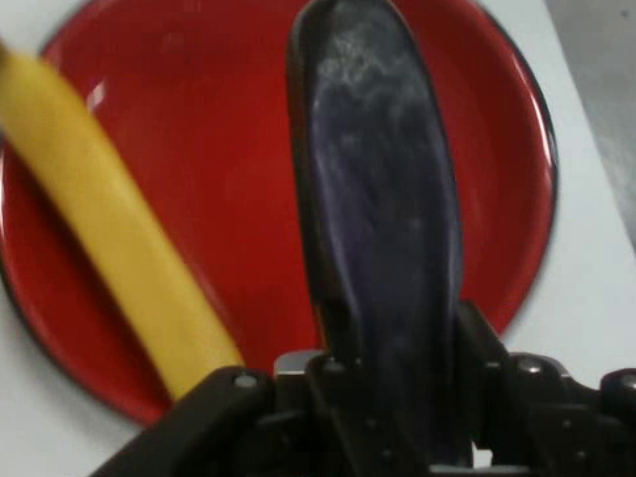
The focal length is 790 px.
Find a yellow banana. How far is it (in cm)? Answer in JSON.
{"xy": [47, 122], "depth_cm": 34.4}
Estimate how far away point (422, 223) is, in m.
0.17
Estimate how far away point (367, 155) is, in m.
0.17
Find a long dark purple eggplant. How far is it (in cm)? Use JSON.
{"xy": [377, 190], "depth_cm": 17.3}
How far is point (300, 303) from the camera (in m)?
0.36
